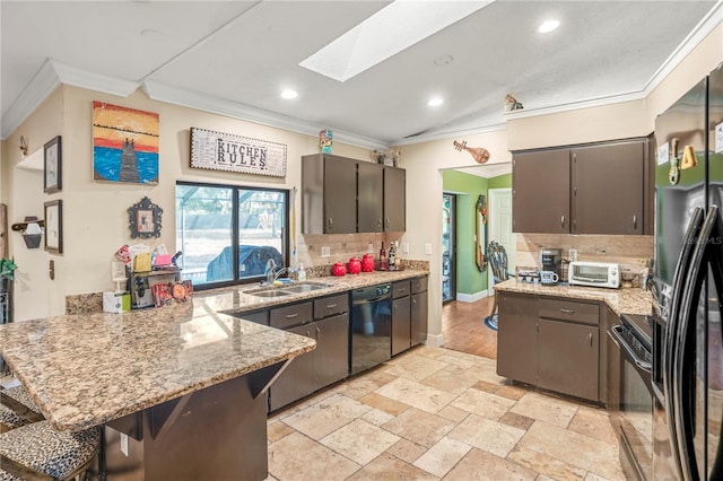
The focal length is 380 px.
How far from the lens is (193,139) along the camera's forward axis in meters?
3.12

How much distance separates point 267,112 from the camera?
364 centimetres

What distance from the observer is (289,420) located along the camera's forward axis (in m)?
2.98

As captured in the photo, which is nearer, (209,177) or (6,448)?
(6,448)

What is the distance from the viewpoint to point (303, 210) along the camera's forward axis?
13.3 feet

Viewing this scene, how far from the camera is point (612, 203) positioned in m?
3.35

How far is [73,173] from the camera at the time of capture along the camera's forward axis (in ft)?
8.36

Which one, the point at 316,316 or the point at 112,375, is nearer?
the point at 112,375

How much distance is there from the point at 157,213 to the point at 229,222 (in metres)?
0.74

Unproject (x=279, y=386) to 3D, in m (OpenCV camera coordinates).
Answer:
(-0.65, 1.16, 3.04)

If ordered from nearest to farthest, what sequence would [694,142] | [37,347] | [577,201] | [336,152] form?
[694,142] < [37,347] < [577,201] < [336,152]

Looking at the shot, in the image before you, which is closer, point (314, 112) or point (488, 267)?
point (314, 112)

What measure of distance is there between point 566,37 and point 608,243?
1941mm

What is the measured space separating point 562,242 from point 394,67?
2407 mm

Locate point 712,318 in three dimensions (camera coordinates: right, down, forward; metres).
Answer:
(0.85, 0.19, 0.92)

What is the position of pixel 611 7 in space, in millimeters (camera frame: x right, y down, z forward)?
(1594, -1486, 2439)

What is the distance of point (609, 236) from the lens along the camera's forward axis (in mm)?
3650

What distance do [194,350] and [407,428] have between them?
1810mm

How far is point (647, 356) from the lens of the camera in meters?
1.69

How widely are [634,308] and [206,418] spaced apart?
9.00ft

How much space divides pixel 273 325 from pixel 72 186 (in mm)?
1665

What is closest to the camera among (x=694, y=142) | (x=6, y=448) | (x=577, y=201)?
(x=694, y=142)

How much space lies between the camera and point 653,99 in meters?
3.12
